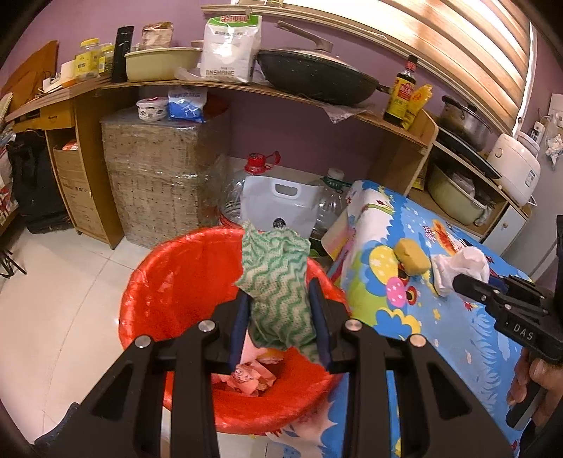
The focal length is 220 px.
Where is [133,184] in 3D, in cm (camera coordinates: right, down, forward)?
(-50.0, -16.2, 60.3)

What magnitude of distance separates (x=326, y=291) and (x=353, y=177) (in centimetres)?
72.1

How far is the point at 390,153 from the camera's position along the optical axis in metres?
0.67

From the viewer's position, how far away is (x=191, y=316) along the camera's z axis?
32.3 centimetres

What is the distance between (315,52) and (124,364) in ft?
1.85

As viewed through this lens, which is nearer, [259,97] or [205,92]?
[205,92]

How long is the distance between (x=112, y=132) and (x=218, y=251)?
58.1 centimetres

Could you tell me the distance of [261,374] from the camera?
0.34m

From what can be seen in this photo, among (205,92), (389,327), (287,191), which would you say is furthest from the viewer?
(287,191)

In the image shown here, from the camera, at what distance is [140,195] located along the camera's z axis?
2.066ft

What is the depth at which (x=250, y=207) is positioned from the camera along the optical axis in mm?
680

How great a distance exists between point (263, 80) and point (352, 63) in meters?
0.34

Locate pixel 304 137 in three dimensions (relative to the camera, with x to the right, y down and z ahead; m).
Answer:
(0.093, -0.364, 0.781)

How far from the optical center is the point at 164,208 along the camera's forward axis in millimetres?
657

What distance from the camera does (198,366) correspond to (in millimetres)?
54

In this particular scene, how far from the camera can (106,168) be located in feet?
1.95

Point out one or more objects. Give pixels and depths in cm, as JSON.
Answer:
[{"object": "crumpled green-and-white wavy-patterned cloth", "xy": [276, 282], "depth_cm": 10.8}, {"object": "round red plastic-lined trash bin", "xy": [169, 282], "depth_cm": 26.4}]

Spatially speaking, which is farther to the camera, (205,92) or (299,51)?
(205,92)
